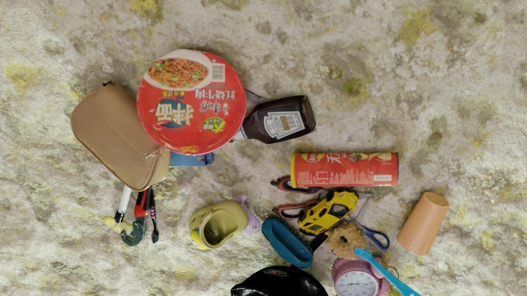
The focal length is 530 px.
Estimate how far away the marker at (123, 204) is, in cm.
117.1
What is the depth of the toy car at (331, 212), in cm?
112.3
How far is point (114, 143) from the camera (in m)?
0.981
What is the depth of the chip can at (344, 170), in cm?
107.0
